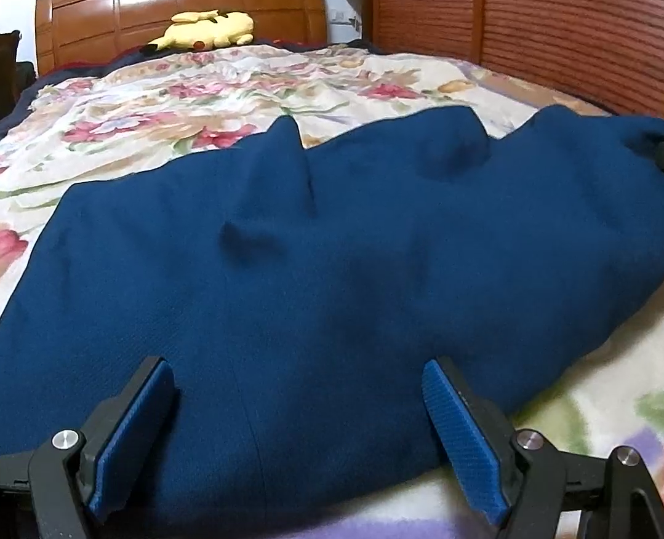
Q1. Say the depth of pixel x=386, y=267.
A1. About 14.9 cm.

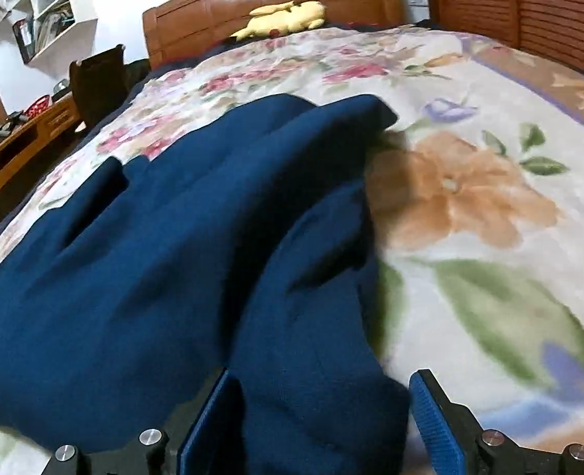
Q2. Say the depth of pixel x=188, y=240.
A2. About 14.8 cm.

